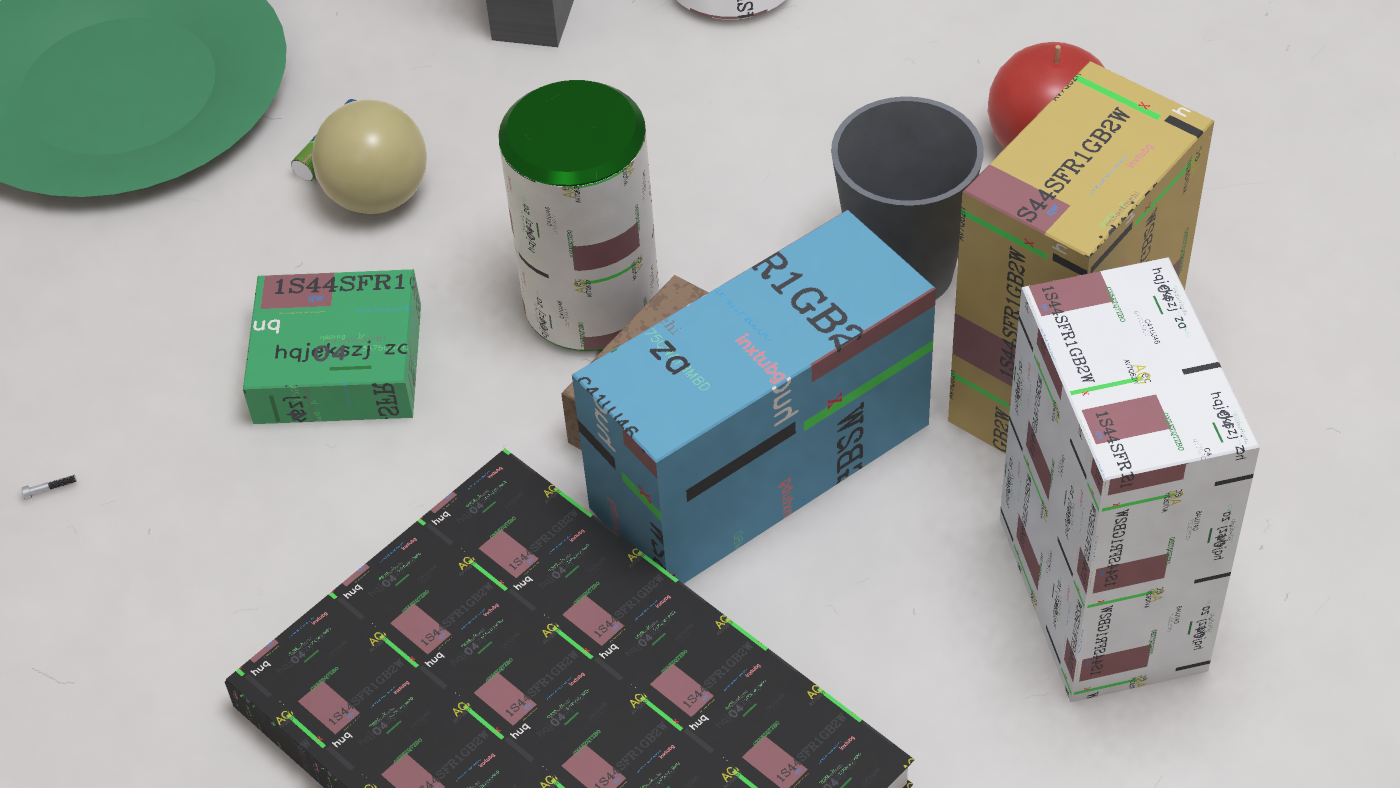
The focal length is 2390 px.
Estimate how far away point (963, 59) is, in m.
1.26
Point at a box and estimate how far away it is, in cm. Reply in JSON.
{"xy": [1068, 220], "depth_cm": 97.5}
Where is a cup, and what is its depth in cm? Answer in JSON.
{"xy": [909, 169], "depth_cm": 115.1}
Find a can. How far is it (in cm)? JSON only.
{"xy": [580, 210], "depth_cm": 106.3}
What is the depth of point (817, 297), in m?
1.03
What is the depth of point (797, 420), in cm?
102.9
